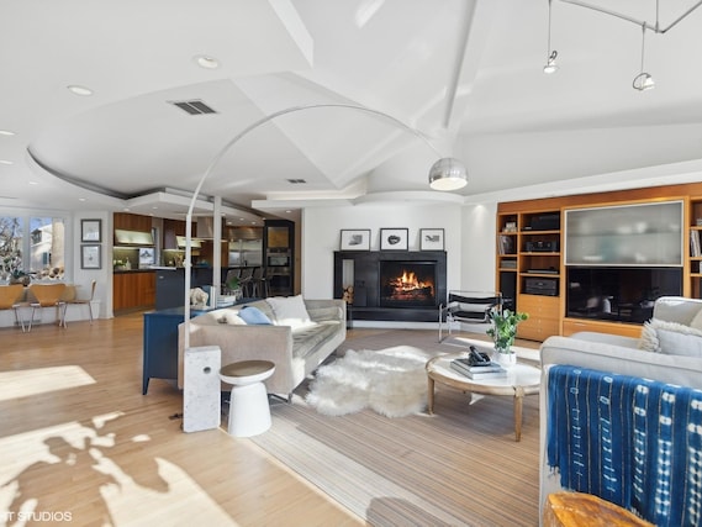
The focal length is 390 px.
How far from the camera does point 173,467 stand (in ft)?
7.91

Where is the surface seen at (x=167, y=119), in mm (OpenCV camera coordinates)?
(-1679, -1323, 3609)

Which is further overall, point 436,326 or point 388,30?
point 436,326

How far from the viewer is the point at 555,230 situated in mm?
5842

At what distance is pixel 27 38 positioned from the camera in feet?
6.12

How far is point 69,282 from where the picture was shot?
8.27 meters

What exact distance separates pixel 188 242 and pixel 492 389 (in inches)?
104

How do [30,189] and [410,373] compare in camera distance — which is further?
[30,189]

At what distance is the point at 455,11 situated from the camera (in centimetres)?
282

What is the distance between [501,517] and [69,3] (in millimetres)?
3013

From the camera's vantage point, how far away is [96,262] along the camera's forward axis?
8293 mm

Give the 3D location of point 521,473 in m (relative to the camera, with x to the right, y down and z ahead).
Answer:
(1.04, 1.28, 2.31)

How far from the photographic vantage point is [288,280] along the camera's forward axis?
32.9 feet

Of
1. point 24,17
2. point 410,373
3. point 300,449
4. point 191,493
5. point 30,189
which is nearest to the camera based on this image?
point 24,17

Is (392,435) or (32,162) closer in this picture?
(392,435)

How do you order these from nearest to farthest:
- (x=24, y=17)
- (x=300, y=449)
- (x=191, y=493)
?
1. (x=24, y=17)
2. (x=191, y=493)
3. (x=300, y=449)

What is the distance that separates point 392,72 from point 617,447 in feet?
10.2

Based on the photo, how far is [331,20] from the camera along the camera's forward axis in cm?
247

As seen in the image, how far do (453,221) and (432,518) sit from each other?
5.53 meters

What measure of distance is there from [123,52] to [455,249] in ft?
18.9

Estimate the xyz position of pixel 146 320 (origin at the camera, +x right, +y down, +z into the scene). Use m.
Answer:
(-1.88, 0.52, 3.63)

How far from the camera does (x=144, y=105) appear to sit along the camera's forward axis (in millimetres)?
3320

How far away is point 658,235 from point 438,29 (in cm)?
419
